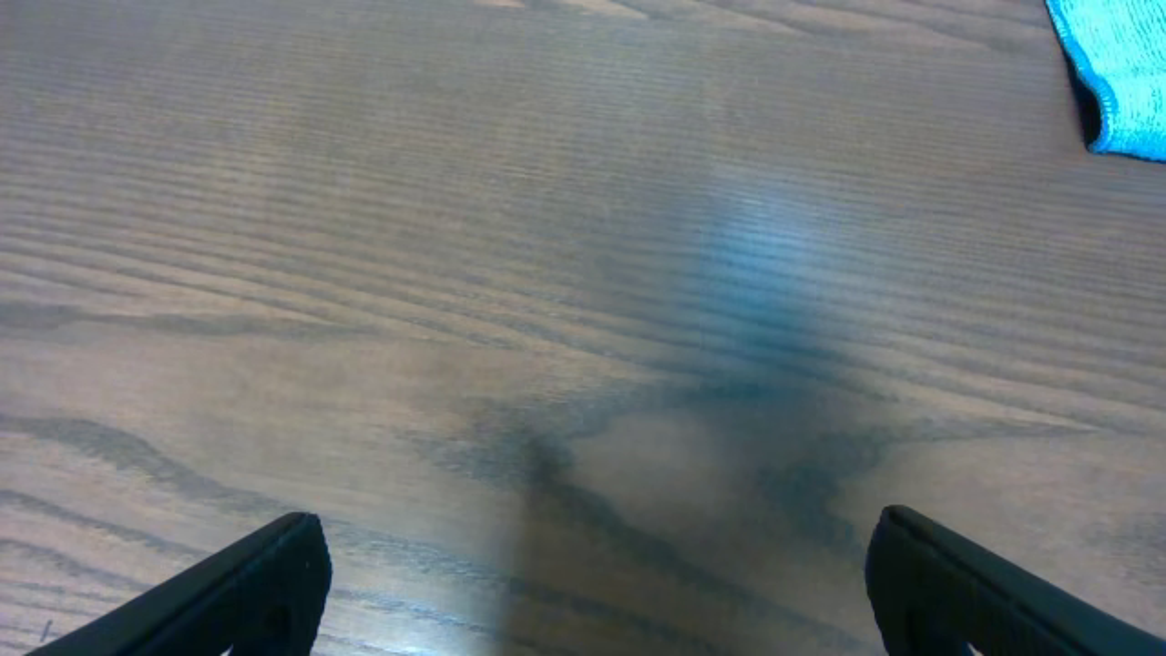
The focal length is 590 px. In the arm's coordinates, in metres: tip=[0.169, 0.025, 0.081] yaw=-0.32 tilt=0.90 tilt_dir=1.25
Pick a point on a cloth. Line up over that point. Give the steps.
Cloth: at (1112, 30)
Where the gripper would land: (585, 573)
Offset right in the image: about 0.237 m
Offset up in the image: about 0.228 m
Image right, in the arm's axes = (cos(yaw), sin(yaw)) = (cos(-0.32), sin(-0.32)) = (0.949, -0.315)
Image up, in the arm's axes = (-sin(yaw), cos(yaw)) = (0.315, 0.949)
Move = offset right * image right + offset up * image up = 0.237 * (0.949, -0.315) + 0.228 * (0.315, 0.949) = (0.297, 0.142) m
New position = tip + move = (0.169, 0.025) + (0.297, 0.142) = (0.466, 0.167) m
Distance to move = sqrt(0.297^2 + 0.142^2) = 0.329 m
Lined up already (within 0.02 m)? 0.329 >= 0.02, so no
